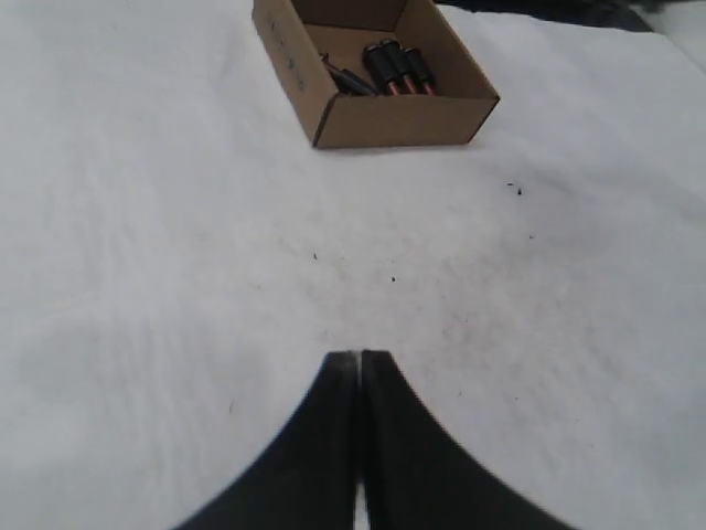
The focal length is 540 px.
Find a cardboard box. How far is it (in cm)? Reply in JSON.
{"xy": [298, 30], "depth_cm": 38.0}
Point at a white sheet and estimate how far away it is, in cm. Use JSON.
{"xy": [172, 314], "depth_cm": 27.6}
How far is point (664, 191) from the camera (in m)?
0.511
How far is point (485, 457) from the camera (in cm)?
28.9
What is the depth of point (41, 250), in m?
0.271
